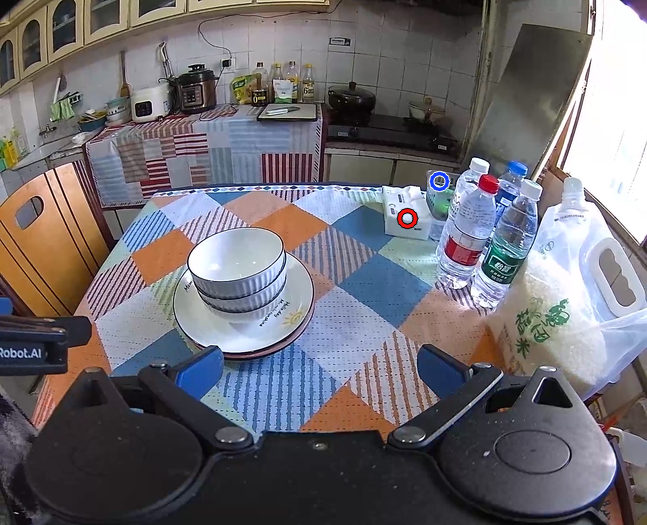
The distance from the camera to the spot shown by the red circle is 0.578 meters.
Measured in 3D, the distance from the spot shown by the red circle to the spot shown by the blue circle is 0.121 meters.
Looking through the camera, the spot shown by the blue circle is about 0.588 meters away.
